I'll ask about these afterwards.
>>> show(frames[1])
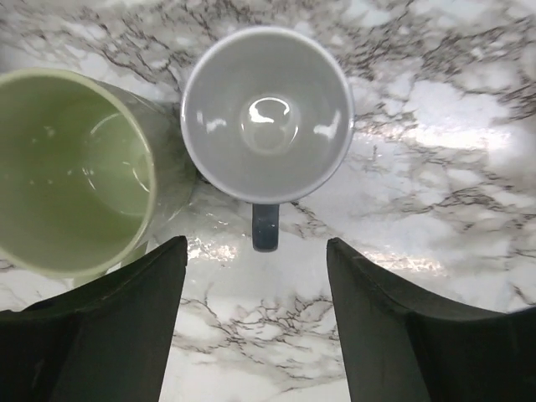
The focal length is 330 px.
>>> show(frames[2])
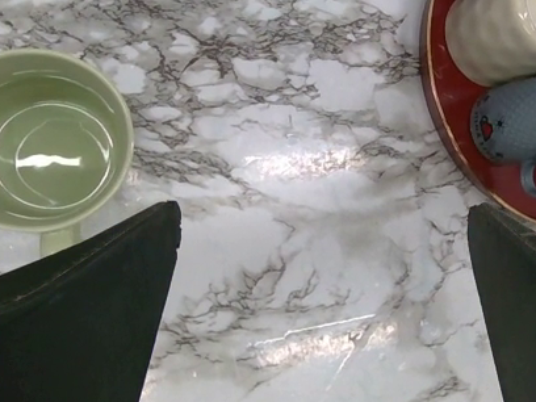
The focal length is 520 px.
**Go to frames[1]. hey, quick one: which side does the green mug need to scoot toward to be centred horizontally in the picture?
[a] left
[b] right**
b

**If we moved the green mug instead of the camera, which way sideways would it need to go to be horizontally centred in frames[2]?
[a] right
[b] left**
a

